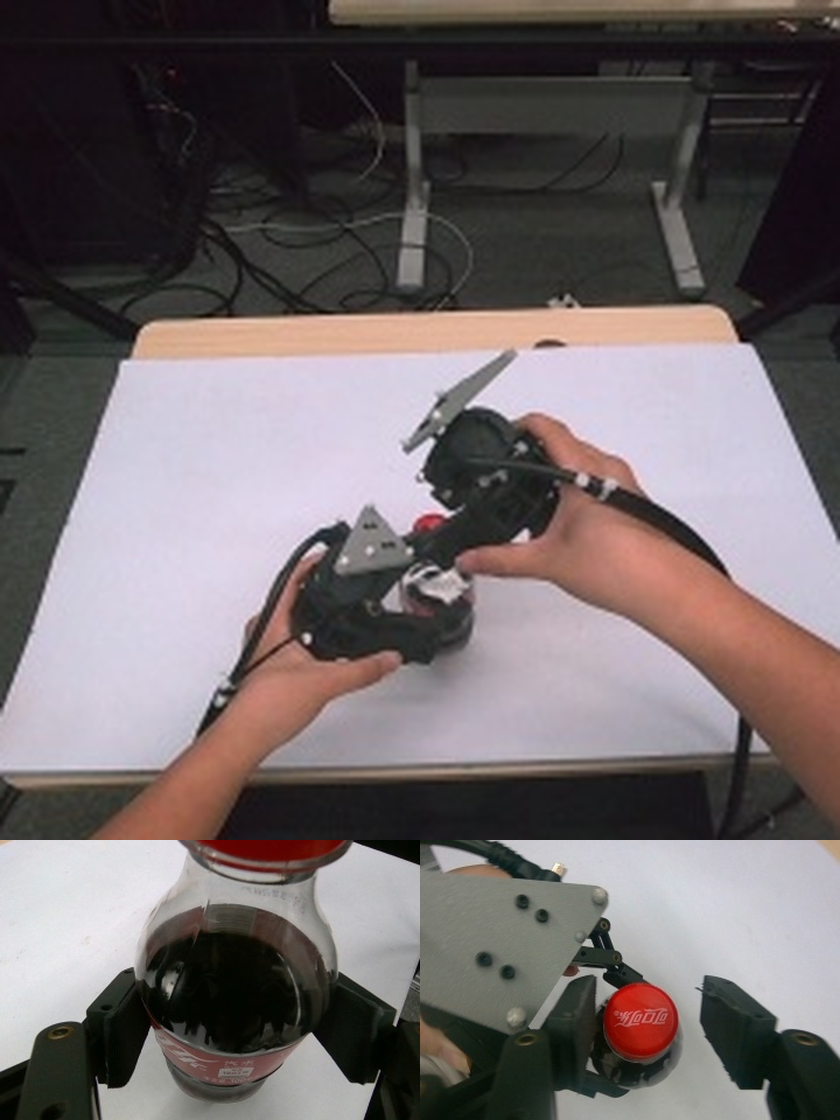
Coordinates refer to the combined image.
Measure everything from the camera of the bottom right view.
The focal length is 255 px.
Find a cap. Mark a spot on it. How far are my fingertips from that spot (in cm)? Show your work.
Where the fingertips would meet: at (646, 994), depth ≈ 11.2 cm
Cap: at (641, 1021), depth ≈ 8.8 cm
Ahead = object depth - fingertip depth = 8.8 - 11.2 = -2.4 cm
Right of the fingertips ≈ -0.4 cm
Down from the fingertips ≈ 0.8 cm
Total distance = sqrt(ahead^2 + right^2 + down^2) = sqrt((-2.4)^2 + (-0.4)^2 + 0.8^2) = 2.6 cm
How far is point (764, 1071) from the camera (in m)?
0.093
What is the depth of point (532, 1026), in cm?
28.8
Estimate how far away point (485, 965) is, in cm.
6.1
